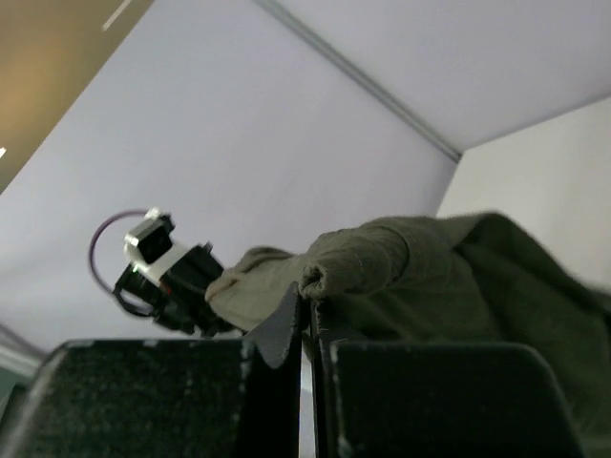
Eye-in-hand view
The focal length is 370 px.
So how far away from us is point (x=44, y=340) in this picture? Point (x=44, y=340) is at a depth of 0.822m.
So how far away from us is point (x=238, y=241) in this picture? Point (x=238, y=241) is at a depth of 0.956m.
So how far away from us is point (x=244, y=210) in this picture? Point (x=244, y=210) is at a depth of 0.964m.
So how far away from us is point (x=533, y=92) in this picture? Point (x=533, y=92) is at a depth of 0.879m.
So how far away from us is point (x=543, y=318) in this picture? Point (x=543, y=318) is at a depth of 0.206m.
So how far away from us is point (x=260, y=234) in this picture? Point (x=260, y=234) is at a depth of 0.975m.
